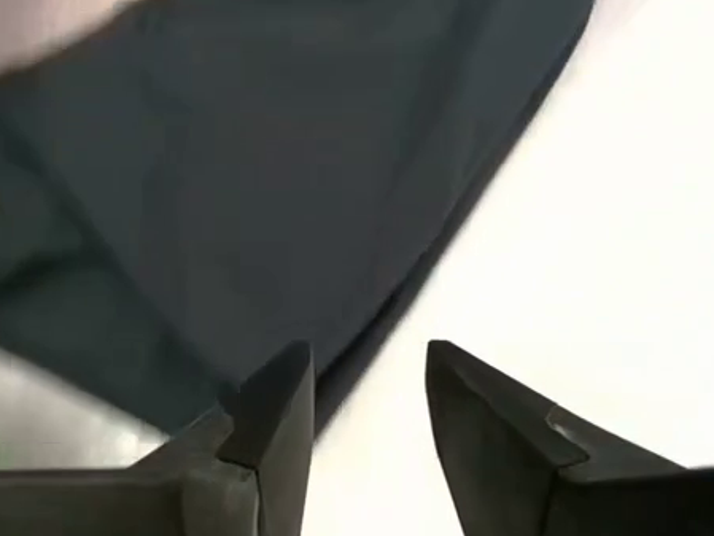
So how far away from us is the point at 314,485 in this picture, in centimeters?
30

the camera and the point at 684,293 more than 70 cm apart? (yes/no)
no

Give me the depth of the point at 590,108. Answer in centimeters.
36

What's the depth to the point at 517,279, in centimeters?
33

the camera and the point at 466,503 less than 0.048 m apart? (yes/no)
no

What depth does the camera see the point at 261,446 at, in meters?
0.06

